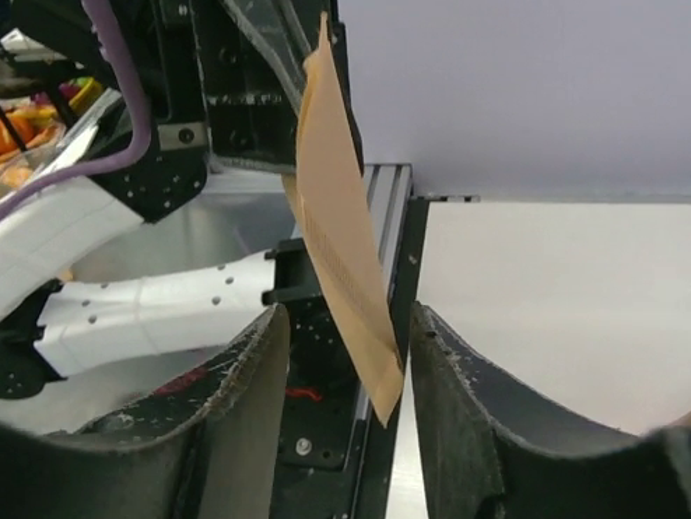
Farther one, pixel 87,235 or pixel 448,223?
[a] pixel 87,235
[b] pixel 448,223
[b]
Need depth of pixel 686,44 from the camera.
[a] 0.89 metres
[b] 0.54 metres
[c] 2.42 metres
[d] 1.47 metres
[b]
what depth is pixel 551,83 at
[a] 1.26 metres
[b] 0.60 metres
[b]
I'd like to know the distance between pixel 444,225 and pixel 10,288.
[a] 0.22 metres
[b] 0.11 metres
[c] 0.44 metres
[d] 0.05 metres
[c]
pixel 659,446 or pixel 10,288 nearer to camera
[a] pixel 10,288
[b] pixel 659,446
[b]
What is the depth value of pixel 444,225?
[a] 0.18 metres
[b] 0.64 metres
[c] 0.34 metres
[d] 0.09 metres
[b]
